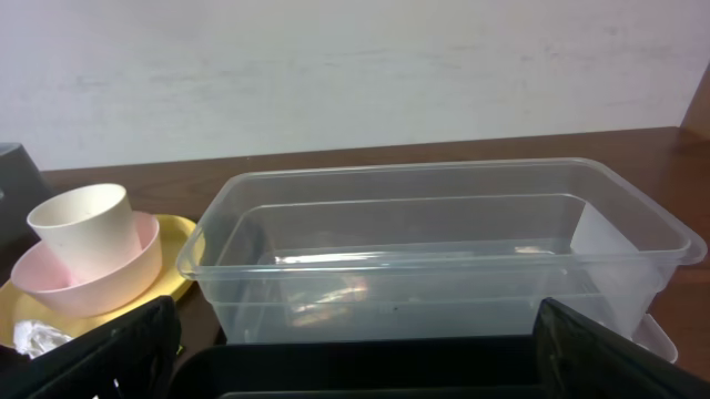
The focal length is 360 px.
Operator: Which way is the pale pink bowl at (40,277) from the fingertips, left or right, and how far (centimetres)? Don't use digits.
Robot: Twenty-eight centimetres left
Operator: How far in front of the tool tip does the pale pink bowl sit along the gripper's pointing direction, ignoring sideways offset (centimetres)? Don't use digits.
Robot: Eighteen centimetres
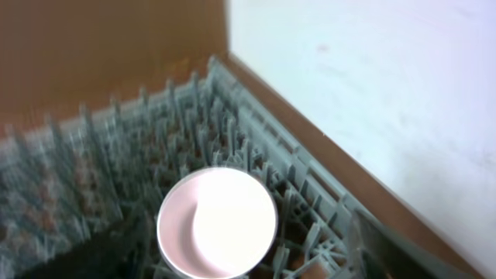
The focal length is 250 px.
Operator: Which way is the small round pale pinkish-white cup from the fingertips, left or right, and how far (centimetres)? Don't use digits.
Robot: Three centimetres left
Operator: How far in front of the tool tip does the small round pale pinkish-white cup sit along the gripper's pointing direction, ignoring sideways offset (centimetres)? Don't use digits.
Robot: Sixteen centimetres
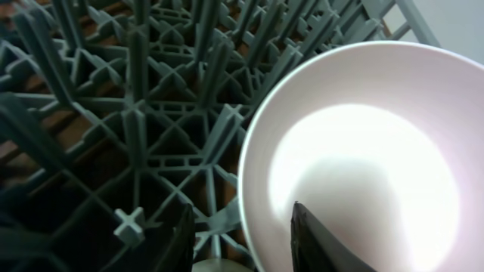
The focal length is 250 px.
Operator: Which way is the white bowl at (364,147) from the fingertips, left or right, and how far (centimetres)? Don't use digits.
Robot: Seven centimetres right
Operator: How far in front of the tool tip does the white bowl sit along the gripper's pointing direction, ignoring sideways offset (centimetres)? Don't use digits.
Robot: Five centimetres
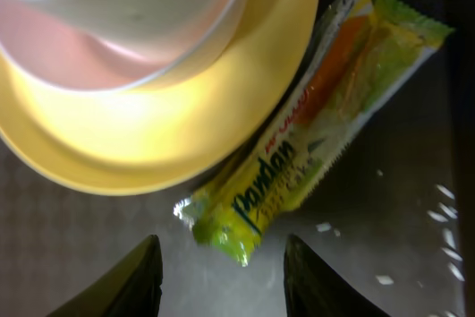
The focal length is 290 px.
Operator: Which way is the pale pink bowl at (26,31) from the fingertips, left or right, and how far (centimetres)? Don't use digits.
Robot: Eight centimetres left
Operator: How far in front of the tool tip does the plate at (119,142) sit along the gripper's pointing direction, ignoring sideways offset (centimetres)? Don't use digits.
Robot: Eight centimetres
